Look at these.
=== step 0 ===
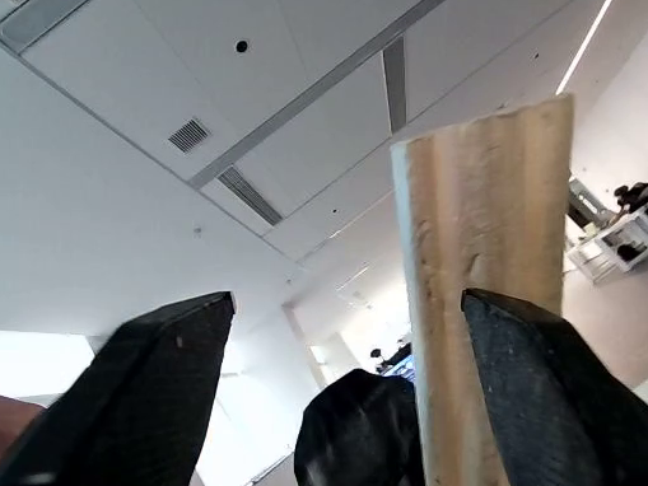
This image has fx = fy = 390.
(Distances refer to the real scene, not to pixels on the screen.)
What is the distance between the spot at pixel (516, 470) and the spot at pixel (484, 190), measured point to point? About 6.8 cm
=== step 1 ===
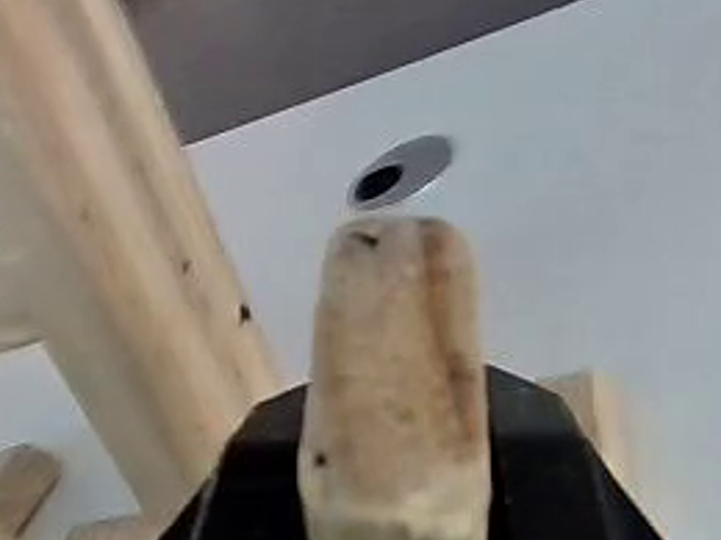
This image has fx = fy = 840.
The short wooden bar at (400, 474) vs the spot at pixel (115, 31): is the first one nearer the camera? Yes
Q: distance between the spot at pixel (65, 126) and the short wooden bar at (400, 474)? About 8.6 cm
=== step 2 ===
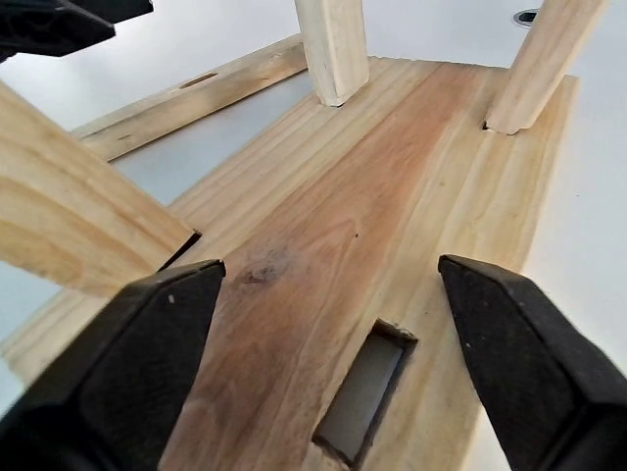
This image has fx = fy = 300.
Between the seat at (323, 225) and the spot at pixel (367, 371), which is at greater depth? The seat at (323, 225)
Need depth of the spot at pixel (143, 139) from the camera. About 22.3 cm
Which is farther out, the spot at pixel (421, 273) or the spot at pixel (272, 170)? The spot at pixel (272, 170)
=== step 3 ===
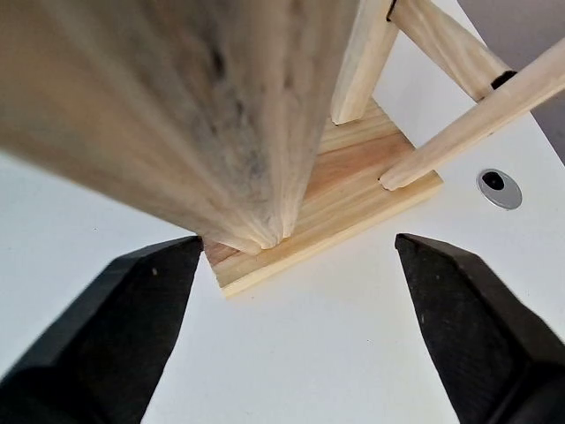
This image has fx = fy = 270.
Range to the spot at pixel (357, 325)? About 21.7 cm
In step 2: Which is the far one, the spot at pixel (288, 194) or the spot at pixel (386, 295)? The spot at pixel (288, 194)
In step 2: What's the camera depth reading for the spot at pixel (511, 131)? About 14.5 cm
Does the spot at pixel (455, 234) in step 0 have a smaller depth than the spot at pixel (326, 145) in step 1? Yes
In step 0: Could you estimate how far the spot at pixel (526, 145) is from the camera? About 10.2 cm
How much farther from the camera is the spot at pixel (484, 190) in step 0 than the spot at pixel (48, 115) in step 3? 6.4 cm
